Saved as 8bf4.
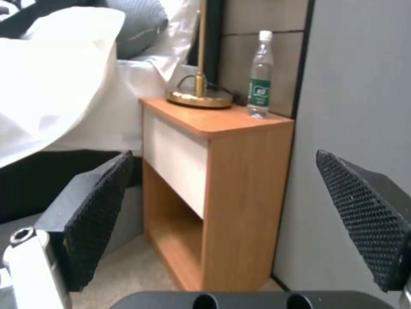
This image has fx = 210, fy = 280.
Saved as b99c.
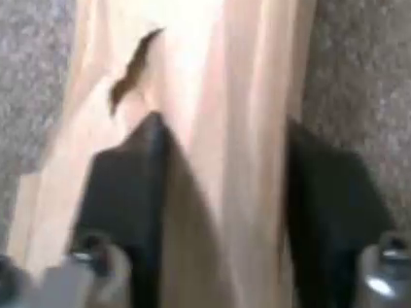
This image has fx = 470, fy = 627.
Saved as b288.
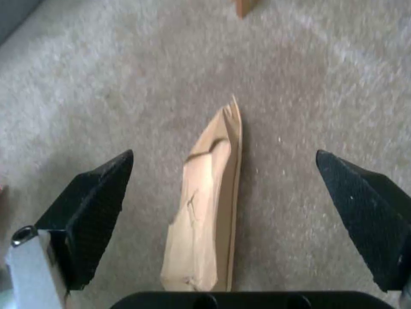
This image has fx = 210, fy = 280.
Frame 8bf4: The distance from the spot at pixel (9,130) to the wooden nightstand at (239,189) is 57.5 centimetres.
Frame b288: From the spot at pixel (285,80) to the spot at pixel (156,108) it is 19.9 centimetres.
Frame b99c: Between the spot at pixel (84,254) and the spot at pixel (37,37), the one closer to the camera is the spot at pixel (84,254).
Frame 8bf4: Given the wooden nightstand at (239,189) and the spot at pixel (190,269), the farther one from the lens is the spot at pixel (190,269).
